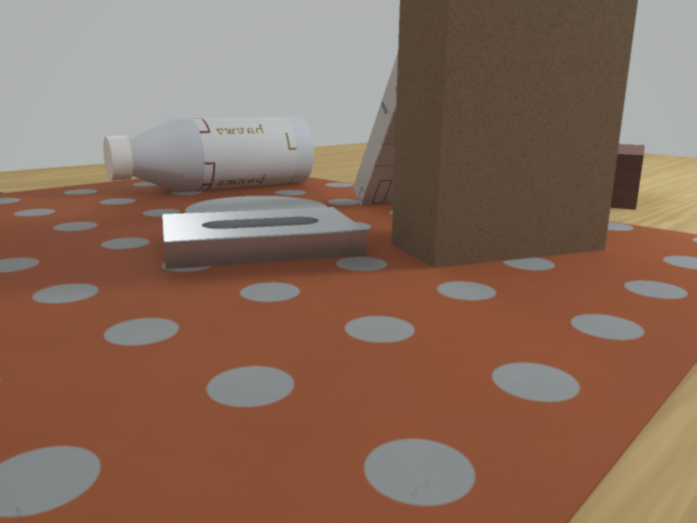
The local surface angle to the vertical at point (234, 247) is 0°.
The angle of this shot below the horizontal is 16°.
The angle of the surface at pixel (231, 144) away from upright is 19°.
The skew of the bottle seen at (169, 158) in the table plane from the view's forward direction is 58°.
